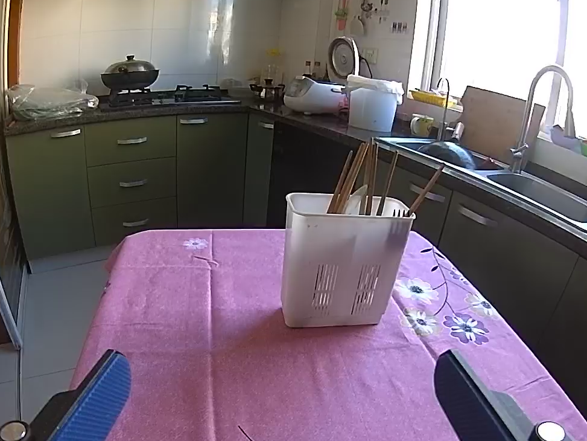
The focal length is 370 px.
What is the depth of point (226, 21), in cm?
209.8
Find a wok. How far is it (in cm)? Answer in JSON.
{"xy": [131, 77], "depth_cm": 165.0}
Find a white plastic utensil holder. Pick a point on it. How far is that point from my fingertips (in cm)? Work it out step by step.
Where the fingertips would meet: at (280, 348), depth: about 13.1 cm
White plastic utensil holder: at (342, 267), depth: about 42.2 cm
Ahead = object depth - fingertip depth = 42.2 - 13.1 = 29.1 cm
Right of the fingertips: about 7.1 cm
Down from the fingertips: about -1.7 cm
Total distance = sqrt(ahead^2 + right^2 + down^2) = sqrt(29.1^2 + 7.1^2 + (-1.7)^2) = 30.0 cm
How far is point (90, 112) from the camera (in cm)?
154.4
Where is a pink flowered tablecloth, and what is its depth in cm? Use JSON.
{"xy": [225, 370], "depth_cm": 38.9}
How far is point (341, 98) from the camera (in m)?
1.633
